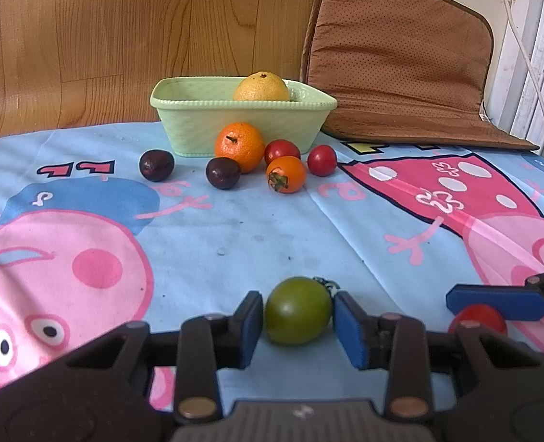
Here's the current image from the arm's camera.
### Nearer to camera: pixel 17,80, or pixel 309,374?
Pixel 309,374.

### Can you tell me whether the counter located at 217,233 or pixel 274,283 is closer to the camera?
Pixel 274,283.

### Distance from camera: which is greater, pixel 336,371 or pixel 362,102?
Pixel 362,102.

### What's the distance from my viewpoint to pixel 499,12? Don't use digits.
Forty-nine centimetres.

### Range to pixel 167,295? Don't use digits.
Seventeen centimetres.

